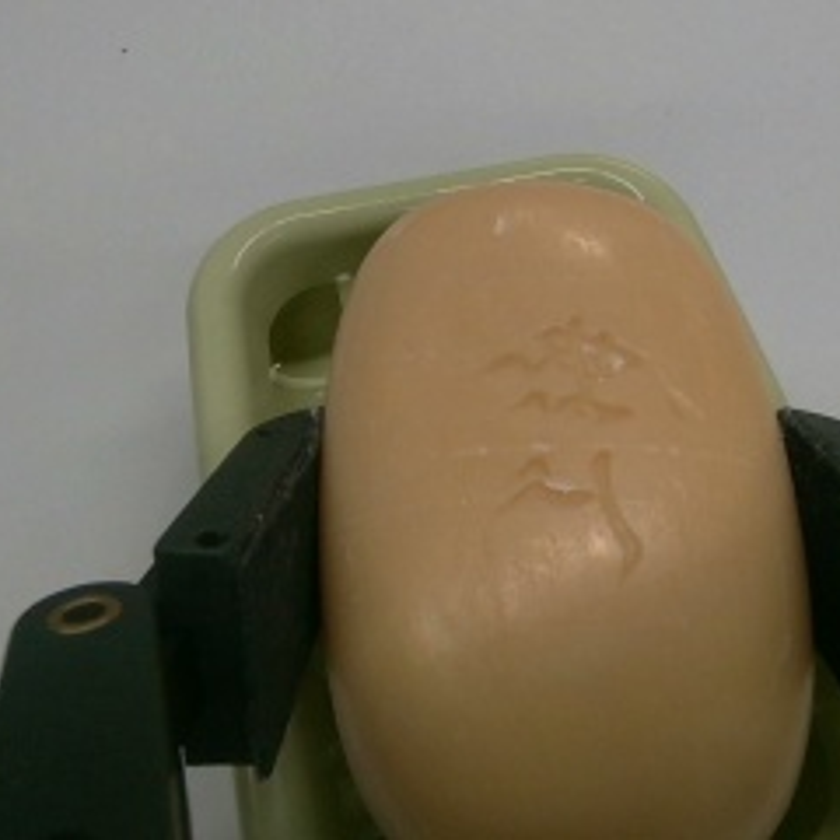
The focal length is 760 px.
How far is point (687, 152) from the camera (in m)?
0.174
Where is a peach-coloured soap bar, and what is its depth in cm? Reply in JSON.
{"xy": [568, 635], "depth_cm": 7.0}
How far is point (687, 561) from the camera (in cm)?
7.4
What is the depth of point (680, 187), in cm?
17.0
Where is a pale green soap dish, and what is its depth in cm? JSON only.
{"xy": [274, 281], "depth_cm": 12.5}
